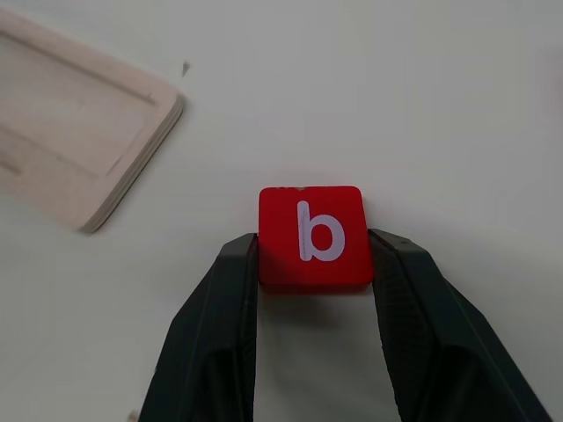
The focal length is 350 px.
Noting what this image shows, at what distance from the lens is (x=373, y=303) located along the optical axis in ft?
0.353

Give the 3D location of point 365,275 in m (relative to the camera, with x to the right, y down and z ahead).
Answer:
(0.024, 0.017, 0.092)

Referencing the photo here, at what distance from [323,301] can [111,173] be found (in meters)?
0.084

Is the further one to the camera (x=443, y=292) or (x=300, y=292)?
(x=300, y=292)

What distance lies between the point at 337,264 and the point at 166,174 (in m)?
0.070

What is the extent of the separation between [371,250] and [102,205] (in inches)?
3.50

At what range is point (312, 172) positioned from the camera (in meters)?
0.124

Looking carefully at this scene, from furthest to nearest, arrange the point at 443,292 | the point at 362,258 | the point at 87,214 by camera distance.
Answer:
the point at 87,214
the point at 362,258
the point at 443,292

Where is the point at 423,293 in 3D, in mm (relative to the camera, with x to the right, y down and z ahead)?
(28, 16, 67)

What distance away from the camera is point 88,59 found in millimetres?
139

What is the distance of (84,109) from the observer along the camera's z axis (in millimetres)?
131

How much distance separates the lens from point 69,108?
0.131m

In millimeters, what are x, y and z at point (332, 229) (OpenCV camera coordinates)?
(16, 5, 97)

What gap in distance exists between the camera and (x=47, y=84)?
5.30 inches

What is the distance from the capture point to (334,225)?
98mm

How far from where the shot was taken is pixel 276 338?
0.103 m

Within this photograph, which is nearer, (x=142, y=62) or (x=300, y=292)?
(x=300, y=292)

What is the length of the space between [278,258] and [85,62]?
0.116 metres

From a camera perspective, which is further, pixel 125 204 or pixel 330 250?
pixel 125 204

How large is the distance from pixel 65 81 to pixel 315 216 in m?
0.114

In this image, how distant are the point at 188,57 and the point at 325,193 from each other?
8.8 cm

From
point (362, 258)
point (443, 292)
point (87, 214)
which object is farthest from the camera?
point (87, 214)

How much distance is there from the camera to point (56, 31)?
0.148 meters
